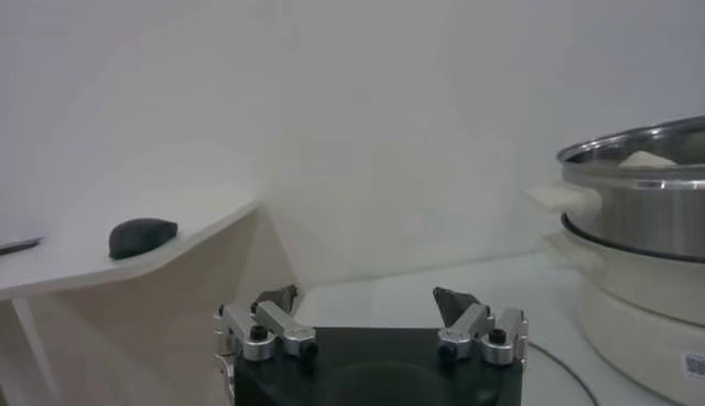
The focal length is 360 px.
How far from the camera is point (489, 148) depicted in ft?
2.137

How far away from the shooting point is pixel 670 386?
32.0 centimetres

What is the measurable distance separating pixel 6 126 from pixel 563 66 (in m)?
1.141

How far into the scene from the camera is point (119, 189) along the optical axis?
31.28 inches

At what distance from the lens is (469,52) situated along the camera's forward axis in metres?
0.617

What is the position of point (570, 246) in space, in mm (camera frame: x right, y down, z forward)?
(228, 44, 381)

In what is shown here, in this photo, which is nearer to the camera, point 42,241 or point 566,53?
point 566,53

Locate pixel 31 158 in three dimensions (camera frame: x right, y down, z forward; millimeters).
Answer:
(-728, -104, 808)

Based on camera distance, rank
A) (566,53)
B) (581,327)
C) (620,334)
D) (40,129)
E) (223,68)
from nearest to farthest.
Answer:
(620,334), (581,327), (566,53), (223,68), (40,129)

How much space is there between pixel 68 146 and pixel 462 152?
32.77 inches

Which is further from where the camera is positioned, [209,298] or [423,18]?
[209,298]

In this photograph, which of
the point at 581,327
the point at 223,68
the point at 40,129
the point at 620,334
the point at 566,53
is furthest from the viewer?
the point at 40,129

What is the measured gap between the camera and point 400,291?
0.653 meters

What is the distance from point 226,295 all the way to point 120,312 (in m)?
0.301

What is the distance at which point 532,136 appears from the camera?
0.635 m

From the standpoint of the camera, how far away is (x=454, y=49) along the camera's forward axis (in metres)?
0.619

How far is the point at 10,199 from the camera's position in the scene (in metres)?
0.848

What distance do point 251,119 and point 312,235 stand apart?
0.851 feet

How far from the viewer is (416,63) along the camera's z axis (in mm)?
634

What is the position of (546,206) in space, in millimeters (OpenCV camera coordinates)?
(188, 2, 351)

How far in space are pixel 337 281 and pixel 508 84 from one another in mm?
497

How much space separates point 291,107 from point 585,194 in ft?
1.692
